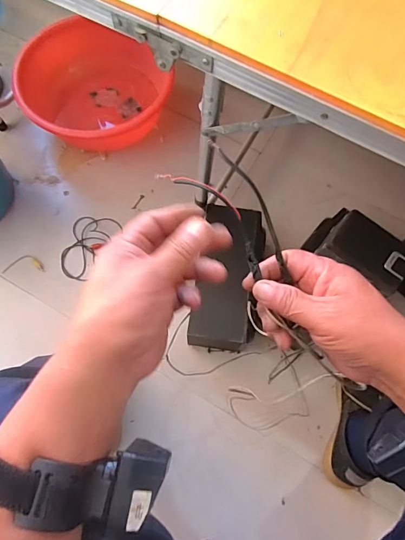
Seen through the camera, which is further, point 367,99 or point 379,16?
point 379,16

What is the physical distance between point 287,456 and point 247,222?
47.2cm

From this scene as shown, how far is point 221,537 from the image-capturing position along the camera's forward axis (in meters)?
0.700

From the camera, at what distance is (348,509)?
2.286 ft

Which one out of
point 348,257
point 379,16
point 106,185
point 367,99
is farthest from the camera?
point 106,185

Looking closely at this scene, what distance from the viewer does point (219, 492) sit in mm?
725

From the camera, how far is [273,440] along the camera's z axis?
754mm

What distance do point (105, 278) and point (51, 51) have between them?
928 millimetres

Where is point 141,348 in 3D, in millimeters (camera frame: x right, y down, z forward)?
(-41, 52, 252)

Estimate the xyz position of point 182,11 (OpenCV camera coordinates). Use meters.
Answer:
(-0.020, -0.265, 0.388)

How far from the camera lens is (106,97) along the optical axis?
99.4 centimetres

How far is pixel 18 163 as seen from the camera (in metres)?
0.937

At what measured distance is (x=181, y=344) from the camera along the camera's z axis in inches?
31.38

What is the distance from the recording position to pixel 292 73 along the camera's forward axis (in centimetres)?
37.5

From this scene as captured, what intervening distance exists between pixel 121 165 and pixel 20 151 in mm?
257

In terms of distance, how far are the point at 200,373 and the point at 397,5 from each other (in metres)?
0.660

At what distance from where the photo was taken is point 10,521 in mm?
211

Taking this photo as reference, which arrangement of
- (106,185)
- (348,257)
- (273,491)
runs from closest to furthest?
(348,257) < (273,491) < (106,185)

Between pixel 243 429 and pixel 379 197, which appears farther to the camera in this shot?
pixel 379 197

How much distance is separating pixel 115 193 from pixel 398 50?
672mm

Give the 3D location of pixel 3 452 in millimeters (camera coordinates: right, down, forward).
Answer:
(-116, 107, 222)

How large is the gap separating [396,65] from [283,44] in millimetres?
117

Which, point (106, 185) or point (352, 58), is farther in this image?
point (106, 185)
